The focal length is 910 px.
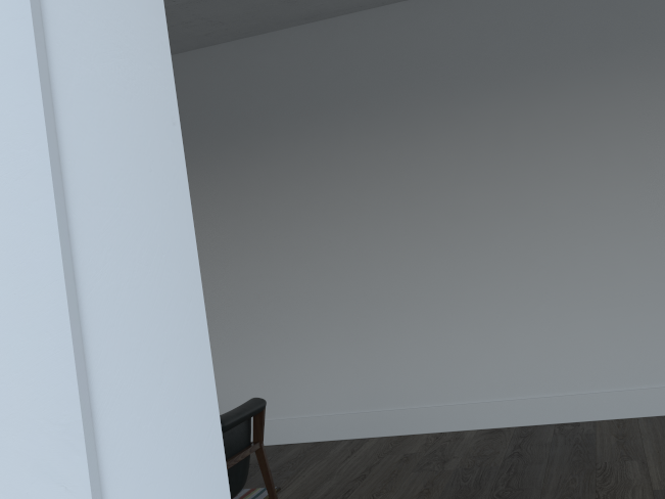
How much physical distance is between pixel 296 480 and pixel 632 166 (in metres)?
3.14

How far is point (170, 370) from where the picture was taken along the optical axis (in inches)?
47.9

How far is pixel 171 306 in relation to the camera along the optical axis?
4.08 feet

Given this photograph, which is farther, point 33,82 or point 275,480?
point 275,480

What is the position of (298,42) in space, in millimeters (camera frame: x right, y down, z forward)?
(-264, -1624, 7040)

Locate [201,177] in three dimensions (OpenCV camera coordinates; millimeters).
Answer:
(-1063, -585, 7298)

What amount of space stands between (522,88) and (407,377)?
229 centimetres

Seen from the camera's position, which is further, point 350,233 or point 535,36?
point 350,233

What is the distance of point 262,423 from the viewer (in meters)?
4.93

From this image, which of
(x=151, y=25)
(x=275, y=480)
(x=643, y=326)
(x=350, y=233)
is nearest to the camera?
(x=151, y=25)

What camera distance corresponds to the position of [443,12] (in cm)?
673

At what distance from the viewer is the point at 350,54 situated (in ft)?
22.7

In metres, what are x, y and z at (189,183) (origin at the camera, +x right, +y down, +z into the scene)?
(-1.17, -0.54, 7.33)

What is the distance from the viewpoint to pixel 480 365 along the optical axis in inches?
265

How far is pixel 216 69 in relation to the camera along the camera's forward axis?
724 centimetres

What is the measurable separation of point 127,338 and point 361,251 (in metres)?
5.86

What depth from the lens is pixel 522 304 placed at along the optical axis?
6639 mm

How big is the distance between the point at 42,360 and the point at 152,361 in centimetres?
35

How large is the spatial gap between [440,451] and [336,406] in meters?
1.10

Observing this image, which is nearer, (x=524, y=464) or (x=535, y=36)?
(x=524, y=464)

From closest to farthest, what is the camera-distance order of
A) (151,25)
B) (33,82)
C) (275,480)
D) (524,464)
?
(151,25)
(33,82)
(524,464)
(275,480)

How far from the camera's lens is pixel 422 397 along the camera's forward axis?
6858 mm

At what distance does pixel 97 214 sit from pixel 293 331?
6072 mm
